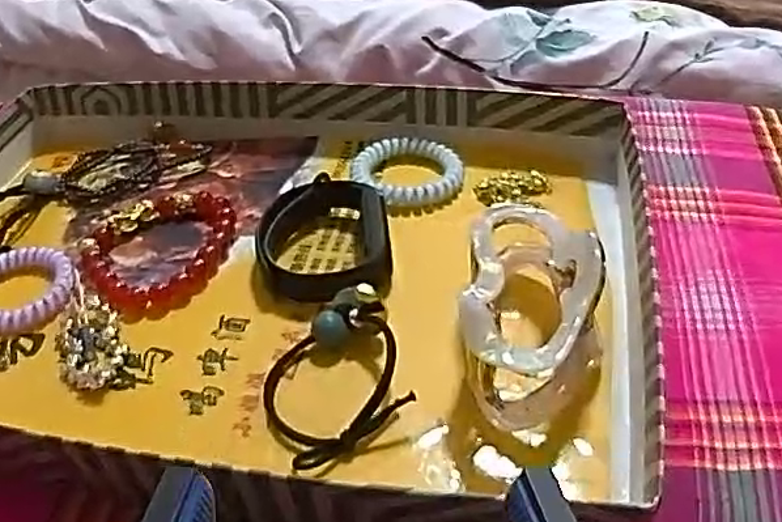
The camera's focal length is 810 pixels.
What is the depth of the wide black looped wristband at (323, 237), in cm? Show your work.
Actual size ≈ 5.5 cm
Opposite edges: (255, 247), (389, 229)
Size in pixels = √((389 − 255)² + (247 − 229)²) = 135 px
Distance = focal length × actual size ÷ size in pixels = 810 × 5.5 ÷ 135 = 33.0 cm
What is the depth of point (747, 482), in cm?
23.5
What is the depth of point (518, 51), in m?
0.641
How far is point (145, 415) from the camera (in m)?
0.274
